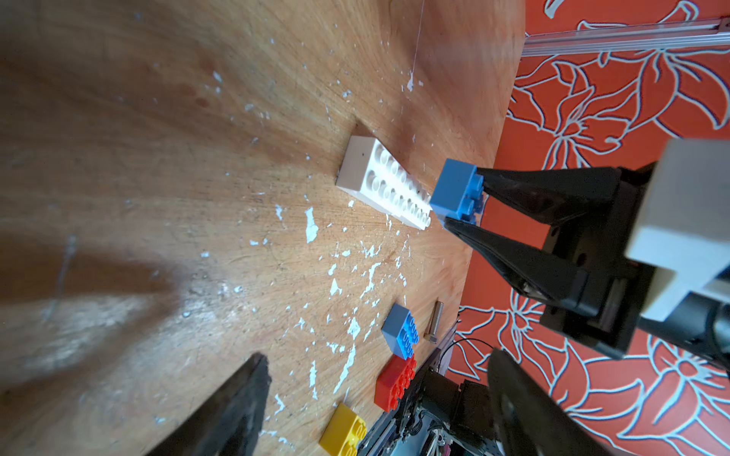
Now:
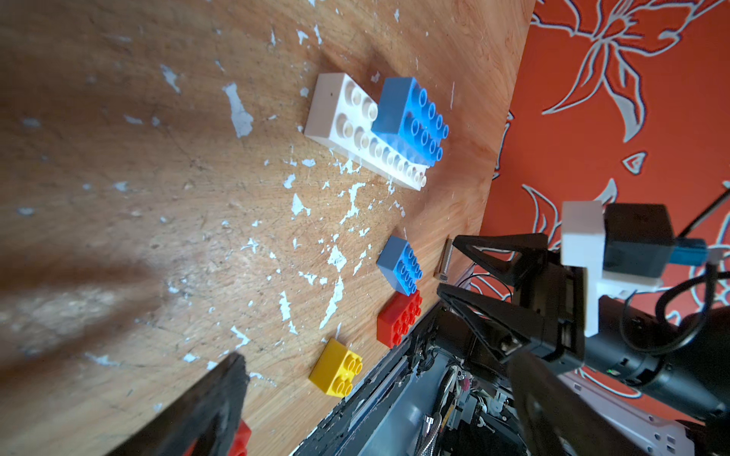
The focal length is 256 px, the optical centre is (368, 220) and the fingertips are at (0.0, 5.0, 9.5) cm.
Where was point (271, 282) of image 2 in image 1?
[307, 353]
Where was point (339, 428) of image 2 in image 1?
out of view
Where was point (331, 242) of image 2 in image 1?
[352, 314]
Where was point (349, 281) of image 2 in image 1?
[359, 347]
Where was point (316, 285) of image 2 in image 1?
[336, 353]
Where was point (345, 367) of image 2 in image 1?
[353, 433]
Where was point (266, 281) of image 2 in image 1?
[304, 352]
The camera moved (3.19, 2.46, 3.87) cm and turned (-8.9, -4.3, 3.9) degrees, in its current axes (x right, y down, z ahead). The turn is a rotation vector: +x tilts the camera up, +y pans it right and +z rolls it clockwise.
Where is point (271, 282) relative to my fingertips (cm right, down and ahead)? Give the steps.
In image 1: (307, 353)
Lens distortion: small
Corrected for the turn = (307, 353) rotated by (8.9, 4.3, -3.9) degrees = (337, 307)
Disparity in x = 337 − 271 = 66 px
Pixels from centre = 337 − 368 = -31 px
Depth = (focal length × move right − pixels from centre × move ahead) ÷ disparity = (256 × 3.19 − (-31) × 3.87) ÷ 66 = (816.64 − (-119.97)) ÷ 66 = 936.61 ÷ 66 = 14.2 cm
Right of the camera ≈ -5.4 cm
Down from the camera ≈ 3.2 cm
From the fingertips = (right, down, depth) − fingertips = (-5.4, 3.2, 14.2) − (0.0, 5.0, 9.5) = (-5.4, -1.8, 4.7) cm
Would the fingertips close on that exact spot? no
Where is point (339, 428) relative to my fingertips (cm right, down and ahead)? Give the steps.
In image 1: out of view, so can't triangulate
Depth ≈ 26.2 cm
Right of the camera ≈ -3.0 cm
Down from the camera ≈ 20.0 cm
From the fingertips = (right, down, depth) − fingertips = (-3.0, 20.0, 26.2) − (0.0, 5.0, 9.5) = (-3.0, 15.0, 16.7) cm
Would the fingertips close on that exact spot? no
